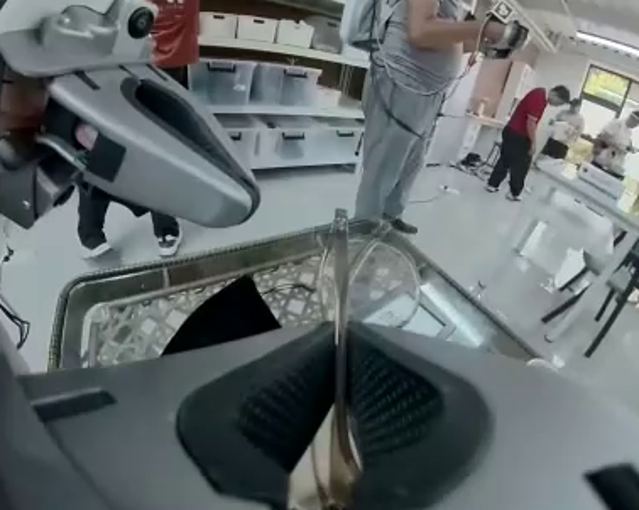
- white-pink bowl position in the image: no white-pink bowl in this image
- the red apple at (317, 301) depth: not in view
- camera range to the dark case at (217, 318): 0.31 metres
